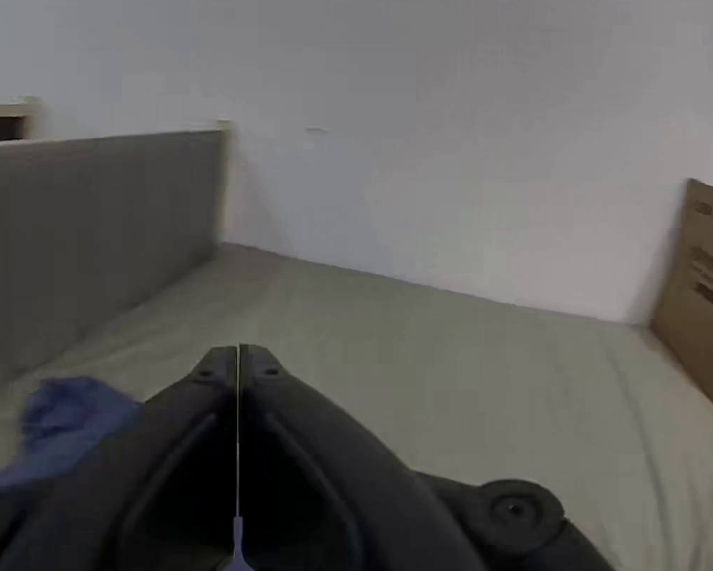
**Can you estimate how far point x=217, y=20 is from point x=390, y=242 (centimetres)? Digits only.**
86.4

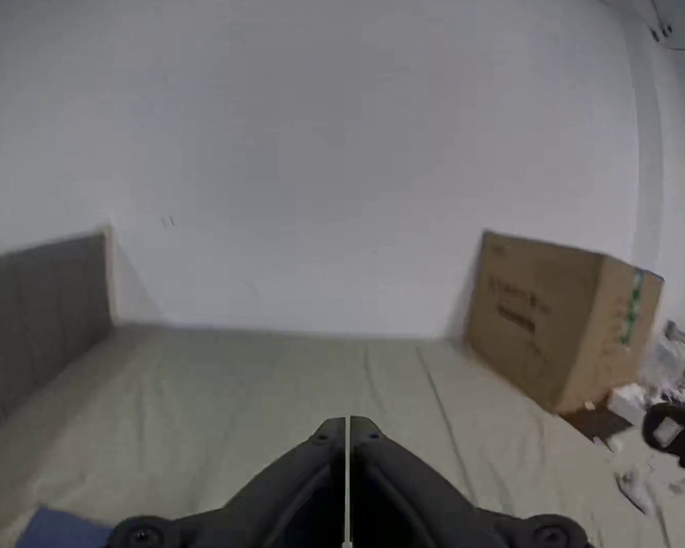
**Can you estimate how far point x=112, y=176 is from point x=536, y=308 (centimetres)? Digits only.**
160.7

